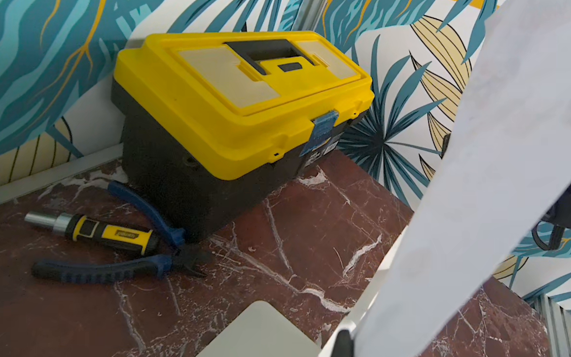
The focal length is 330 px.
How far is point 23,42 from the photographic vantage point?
1.157 feet

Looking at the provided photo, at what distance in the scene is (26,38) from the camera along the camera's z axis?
1.156ft

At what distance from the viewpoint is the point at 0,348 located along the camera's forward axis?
0.32 metres

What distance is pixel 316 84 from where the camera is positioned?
17.47 inches

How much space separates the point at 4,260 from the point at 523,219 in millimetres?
430

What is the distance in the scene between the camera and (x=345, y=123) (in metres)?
0.53

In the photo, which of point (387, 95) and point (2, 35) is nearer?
point (2, 35)

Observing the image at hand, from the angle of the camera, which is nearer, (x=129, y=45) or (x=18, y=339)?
(x=18, y=339)

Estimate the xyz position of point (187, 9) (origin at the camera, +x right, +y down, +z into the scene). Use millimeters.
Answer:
(-127, -215, 465)

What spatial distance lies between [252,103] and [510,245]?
313 mm

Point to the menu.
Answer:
[518, 148]

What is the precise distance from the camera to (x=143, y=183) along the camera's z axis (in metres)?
0.44

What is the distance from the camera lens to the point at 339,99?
0.47 metres

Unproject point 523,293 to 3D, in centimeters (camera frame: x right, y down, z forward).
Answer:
(53.3, 24.4, 65.3)

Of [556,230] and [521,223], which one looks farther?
[556,230]

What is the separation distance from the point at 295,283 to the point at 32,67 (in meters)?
0.36

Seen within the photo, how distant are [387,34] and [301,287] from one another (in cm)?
46.9

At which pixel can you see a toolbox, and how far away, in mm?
(240, 103), 346 mm

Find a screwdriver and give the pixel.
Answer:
[98,229]

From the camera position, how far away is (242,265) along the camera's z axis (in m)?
0.44
